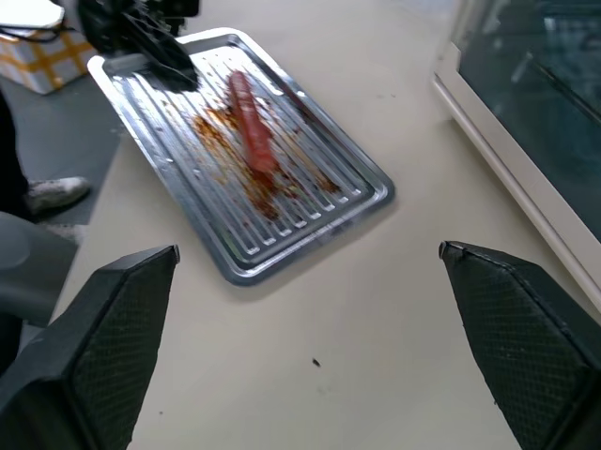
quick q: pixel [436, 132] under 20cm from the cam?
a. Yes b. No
b
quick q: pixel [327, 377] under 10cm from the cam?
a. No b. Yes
a
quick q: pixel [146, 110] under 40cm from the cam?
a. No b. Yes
b
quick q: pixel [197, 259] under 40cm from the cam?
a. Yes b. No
a
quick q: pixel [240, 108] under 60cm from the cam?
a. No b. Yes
b
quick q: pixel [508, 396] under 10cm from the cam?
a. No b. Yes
b
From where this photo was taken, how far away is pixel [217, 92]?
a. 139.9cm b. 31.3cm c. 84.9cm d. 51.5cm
b
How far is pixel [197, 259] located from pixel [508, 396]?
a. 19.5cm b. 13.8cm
a
